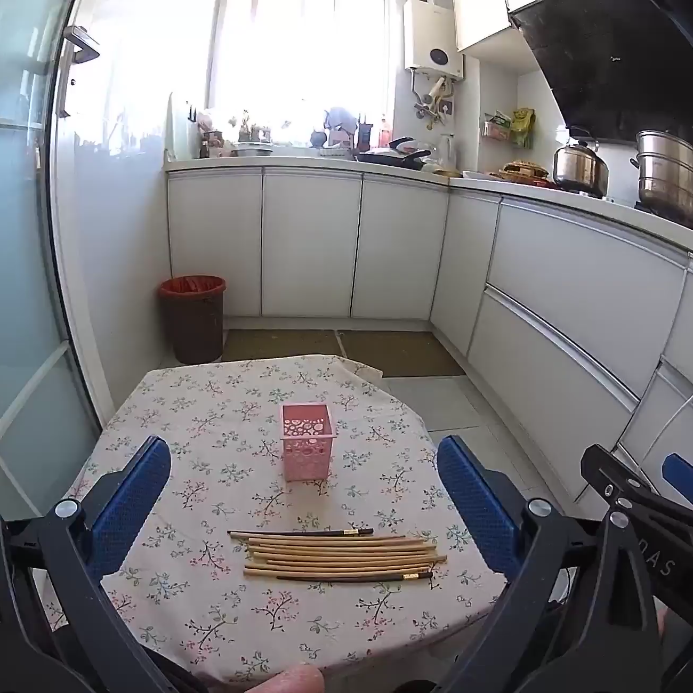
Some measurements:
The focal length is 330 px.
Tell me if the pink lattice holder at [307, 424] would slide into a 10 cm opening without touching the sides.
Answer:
Yes.
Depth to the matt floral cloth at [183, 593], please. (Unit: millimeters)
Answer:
298 mm.
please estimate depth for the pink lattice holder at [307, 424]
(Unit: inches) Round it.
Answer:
20 in.
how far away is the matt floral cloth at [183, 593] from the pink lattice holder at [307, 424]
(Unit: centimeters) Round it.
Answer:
32 cm.
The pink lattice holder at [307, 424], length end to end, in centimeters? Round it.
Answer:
12 cm.
